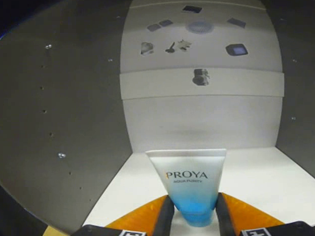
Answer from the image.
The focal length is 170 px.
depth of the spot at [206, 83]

13.6 inches

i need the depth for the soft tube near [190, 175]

3.6 inches

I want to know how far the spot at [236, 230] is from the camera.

2.4 inches

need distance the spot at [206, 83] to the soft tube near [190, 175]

11.7 inches

